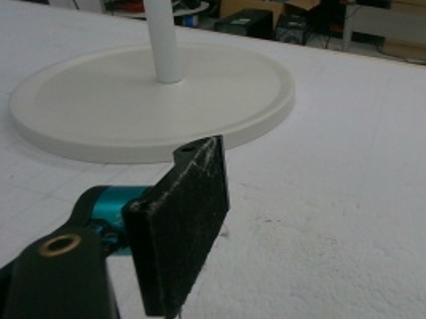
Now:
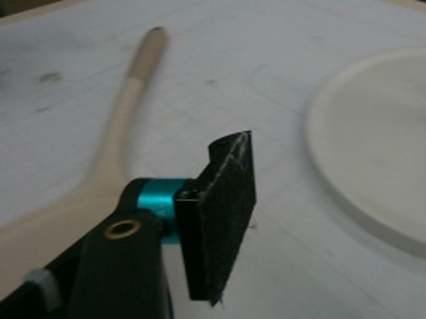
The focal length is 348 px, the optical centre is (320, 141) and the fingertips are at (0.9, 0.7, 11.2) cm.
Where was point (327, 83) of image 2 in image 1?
[48, 69]
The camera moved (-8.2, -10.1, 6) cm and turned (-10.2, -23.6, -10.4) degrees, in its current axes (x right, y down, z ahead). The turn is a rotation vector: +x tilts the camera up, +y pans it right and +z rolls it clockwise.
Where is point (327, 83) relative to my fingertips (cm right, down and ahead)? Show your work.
Same point in image 1: (48, 69)
Lens distortion: small
With the camera's turn undone = (48, 69) rotated by (10.2, 23.6, 10.4) degrees = (241, -9)
Disparity in y = -9 - 83 = -92 px
Pixels from centre = -9 - 141 = -150 px
Depth = (focal length * move down - pixels from centre * move ahead) / disparity = (348 * (-10.1) - (-150) * 6) / (-92) = (-3514.8 - (-900)) / (-92) = -2614.8 / (-92) = 28.4 cm
Right of the camera = (x - centre x) * depth / focal length = (327 - 320) * 28.4 / 348 = 0.6 cm
Down from the camera = (y - centre y) * depth / focal length = (83 - 141) * 28.4 / 348 = -4.7 cm
Offset = (right, down, depth) - fingertips = (0.6, -4.7, 28.4) - (0.9, 0.7, 11.2) = (-0.3, -5.4, 17.2) cm
If I closed now, would that point be between the fingertips? no
